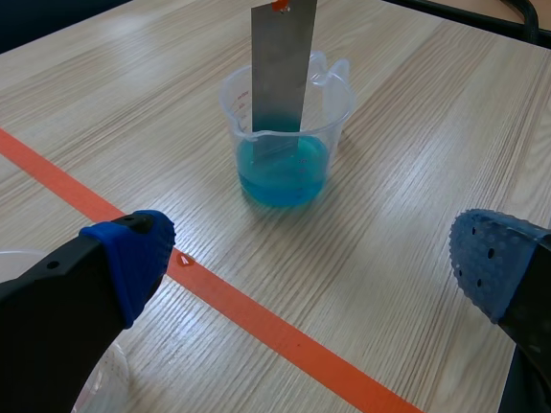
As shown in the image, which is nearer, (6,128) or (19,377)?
(19,377)

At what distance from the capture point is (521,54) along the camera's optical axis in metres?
0.484

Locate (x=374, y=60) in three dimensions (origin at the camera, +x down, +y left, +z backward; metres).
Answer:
(-0.180, -0.122, -0.464)

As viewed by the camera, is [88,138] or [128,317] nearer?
[128,317]

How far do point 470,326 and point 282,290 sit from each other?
12.7cm

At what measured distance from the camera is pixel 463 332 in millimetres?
242

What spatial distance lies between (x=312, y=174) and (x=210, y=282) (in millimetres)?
108

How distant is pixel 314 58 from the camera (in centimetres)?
29.7

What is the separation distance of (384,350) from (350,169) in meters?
0.163

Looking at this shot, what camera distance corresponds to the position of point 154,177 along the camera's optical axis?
0.327 metres

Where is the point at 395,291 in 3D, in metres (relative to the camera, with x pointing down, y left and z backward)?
(0.060, -0.084, -0.261)

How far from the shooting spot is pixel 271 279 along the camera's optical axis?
266 mm

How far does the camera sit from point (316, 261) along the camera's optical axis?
27.6cm

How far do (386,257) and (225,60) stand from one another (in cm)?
31.2

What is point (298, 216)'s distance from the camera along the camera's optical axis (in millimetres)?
303

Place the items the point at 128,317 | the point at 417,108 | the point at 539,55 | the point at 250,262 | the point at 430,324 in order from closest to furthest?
the point at 128,317
the point at 430,324
the point at 250,262
the point at 417,108
the point at 539,55

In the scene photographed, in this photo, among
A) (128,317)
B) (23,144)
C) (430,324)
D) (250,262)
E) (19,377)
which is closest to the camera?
(19,377)

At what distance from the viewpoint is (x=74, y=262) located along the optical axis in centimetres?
7.9

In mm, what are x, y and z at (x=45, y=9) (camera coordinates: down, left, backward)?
(-269, 312, -516)

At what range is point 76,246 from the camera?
0.085 meters

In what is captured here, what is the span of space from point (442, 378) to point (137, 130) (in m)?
0.328

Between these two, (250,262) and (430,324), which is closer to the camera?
(430,324)

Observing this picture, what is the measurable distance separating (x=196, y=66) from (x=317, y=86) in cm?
20.4
